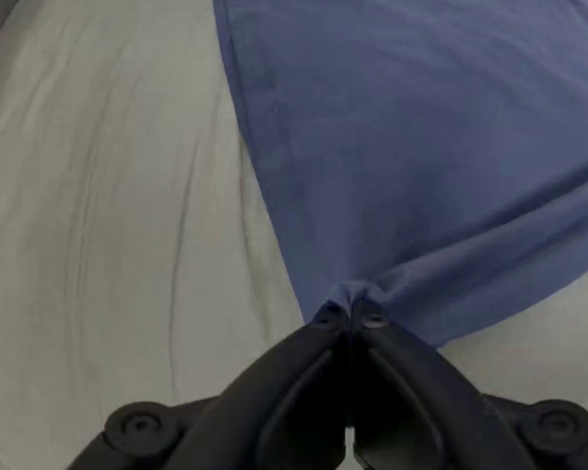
**Between point (167, 160) and point (406, 247), which is at greater depth? Tell me briefly.**
Point (167, 160) is the farther one.

**How far back from the lens is point (403, 192)? Roughly is fine. Tell me briefly.**
I'd estimate 0.15 meters.

**Please report the distance between the lens and point (504, 226). Roughly is fine. Tell me briefly.**
0.13 meters from the camera.

